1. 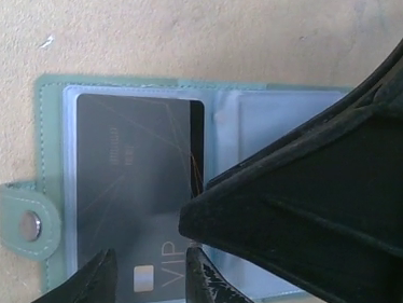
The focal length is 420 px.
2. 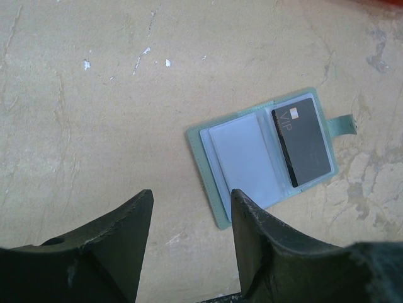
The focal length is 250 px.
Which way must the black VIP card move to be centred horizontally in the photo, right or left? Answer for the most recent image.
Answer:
Left
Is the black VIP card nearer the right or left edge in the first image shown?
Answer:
Left
